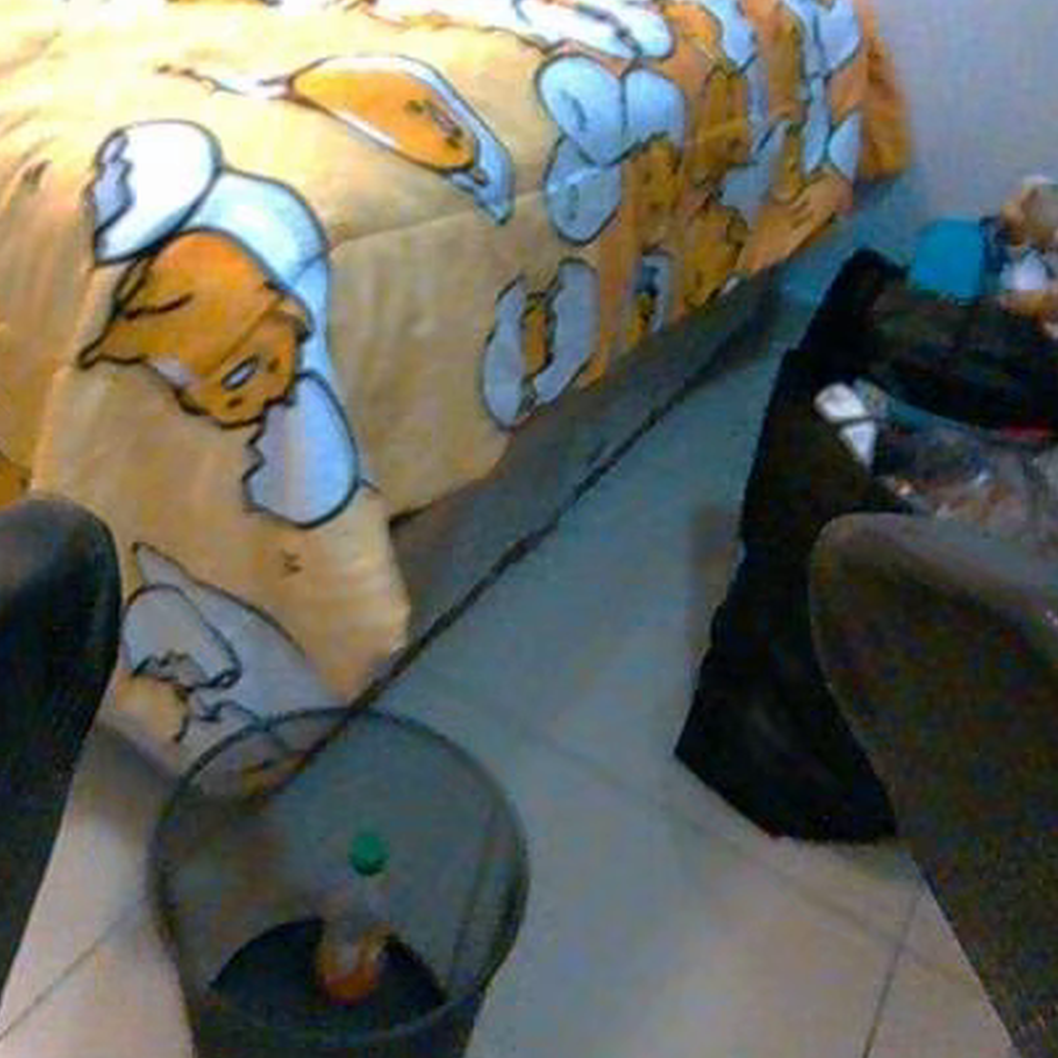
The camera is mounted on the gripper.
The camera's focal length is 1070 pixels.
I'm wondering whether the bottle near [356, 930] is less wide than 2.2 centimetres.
no

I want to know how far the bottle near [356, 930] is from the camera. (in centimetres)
approximately 80.6 centimetres

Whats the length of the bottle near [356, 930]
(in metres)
approximately 0.127 metres

